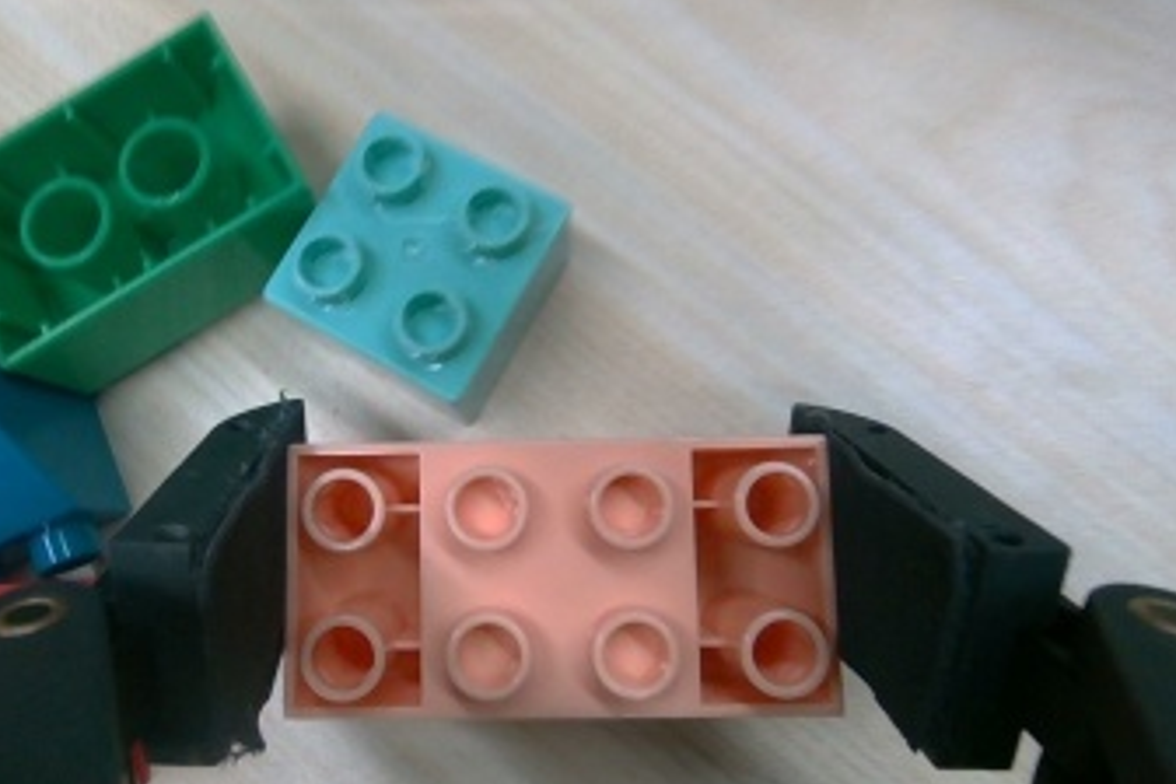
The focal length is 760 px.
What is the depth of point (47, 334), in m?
0.100
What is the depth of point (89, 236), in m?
0.111
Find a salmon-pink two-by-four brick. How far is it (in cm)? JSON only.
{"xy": [565, 589], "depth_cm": 8.0}
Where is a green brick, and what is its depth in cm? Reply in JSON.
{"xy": [117, 201], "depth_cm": 10.8}
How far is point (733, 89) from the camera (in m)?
0.123
